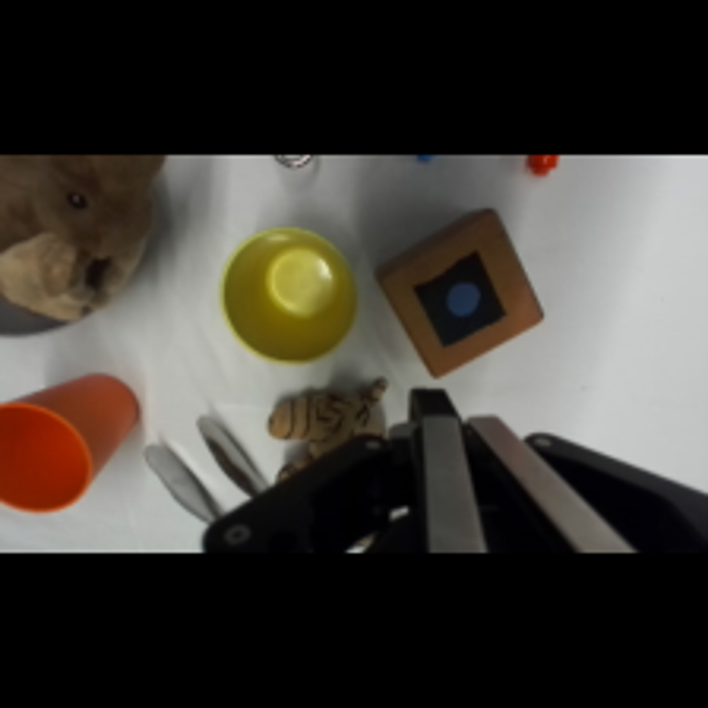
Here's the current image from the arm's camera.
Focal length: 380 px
[request] From the camera, how far is the block seen at 459,292? A rough figure will do.
[reply] ~11in.
[request] From the camera, how far is point 608,421? A rough figure will do.
[reply] ~13in.
[request] From the camera, how far is point 579,516? A rough figure will do.
[reply] ~3in.
[request] From the camera, how far is point 674,434? A rough figure will do.
[reply] ~13in.
